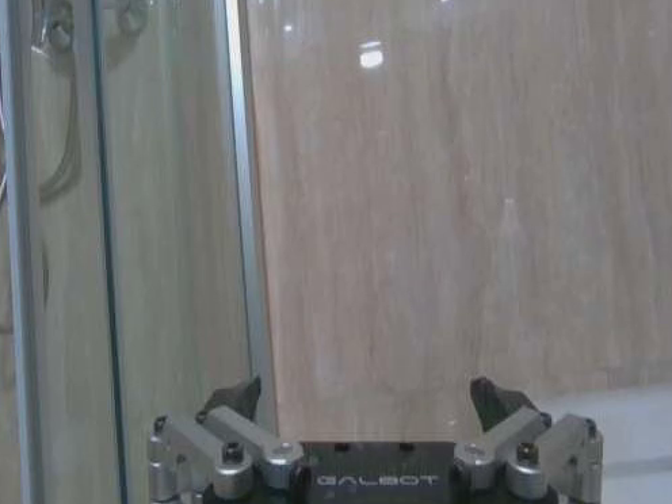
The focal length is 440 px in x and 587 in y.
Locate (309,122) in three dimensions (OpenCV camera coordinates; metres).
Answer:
(-0.051, -0.184, 0.844)

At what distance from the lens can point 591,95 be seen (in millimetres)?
772

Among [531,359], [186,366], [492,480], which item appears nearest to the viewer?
[492,480]

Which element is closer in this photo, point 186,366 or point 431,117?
point 186,366

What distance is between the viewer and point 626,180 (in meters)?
0.756

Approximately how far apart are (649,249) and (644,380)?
0.167 m

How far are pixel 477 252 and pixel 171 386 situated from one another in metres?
0.526

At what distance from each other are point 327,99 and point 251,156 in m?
0.164

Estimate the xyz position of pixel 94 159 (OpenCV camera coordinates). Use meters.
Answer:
(-0.234, -0.067, 0.435)

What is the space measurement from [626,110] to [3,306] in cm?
122.2

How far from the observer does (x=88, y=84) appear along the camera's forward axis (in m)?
0.445

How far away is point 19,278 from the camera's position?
1.183 feet

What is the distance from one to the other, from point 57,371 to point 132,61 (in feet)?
0.901

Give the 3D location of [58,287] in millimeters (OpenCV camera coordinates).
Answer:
(-238, 23, 386)

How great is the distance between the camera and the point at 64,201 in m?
0.405

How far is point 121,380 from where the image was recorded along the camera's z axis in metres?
0.440

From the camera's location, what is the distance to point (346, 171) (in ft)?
2.717

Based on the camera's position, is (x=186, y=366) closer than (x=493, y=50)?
Yes

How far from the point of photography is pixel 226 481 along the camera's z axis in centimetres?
11.7

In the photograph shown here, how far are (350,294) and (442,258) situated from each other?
174 millimetres

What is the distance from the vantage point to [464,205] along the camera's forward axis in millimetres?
794

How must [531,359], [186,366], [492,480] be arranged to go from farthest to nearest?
[531,359] > [186,366] > [492,480]
